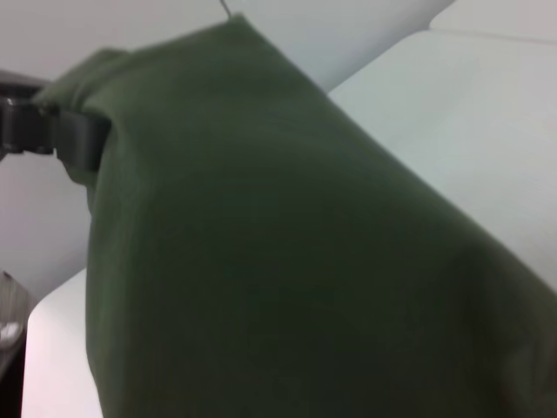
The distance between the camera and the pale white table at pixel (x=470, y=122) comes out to 18.4 inches.
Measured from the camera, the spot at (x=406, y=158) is 18.7 inches away.
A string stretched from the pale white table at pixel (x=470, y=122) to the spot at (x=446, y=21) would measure 9.6 inches.
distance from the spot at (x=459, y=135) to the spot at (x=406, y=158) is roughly 1.9 inches
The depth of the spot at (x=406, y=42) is 26.3 inches.
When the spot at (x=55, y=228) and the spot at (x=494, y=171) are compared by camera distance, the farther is the spot at (x=55, y=228).
